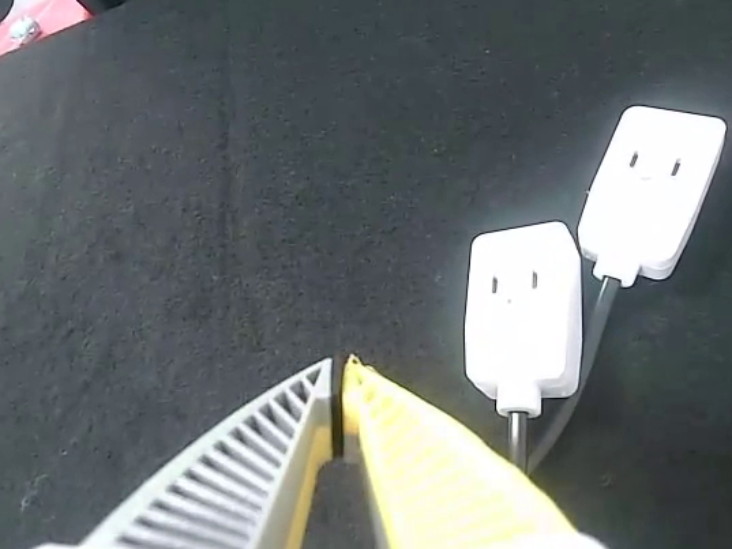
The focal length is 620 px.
distance the white sockets near x=522, y=309 and the matte black table near x=192, y=217
a) 68 cm
b) 32 cm
c) 15 cm
c
How distant is pixel x=386, y=70 from pixel x=717, y=194?
a) 26 cm
b) 14 cm
b
How far does the camera sit from the white sockets near x=522, y=309?
a) 7 cm
b) 18 cm
c) 28 cm
d) 11 cm
b
Find which of pixel x=678, y=240 and the matte black table near x=192, y=217 lies farther from the camera.
a) pixel x=678, y=240
b) the matte black table near x=192, y=217
b
What's nearer the camera in this picture, pixel x=274, y=176 or pixel x=417, y=484?
a) pixel x=274, y=176
b) pixel x=417, y=484
b
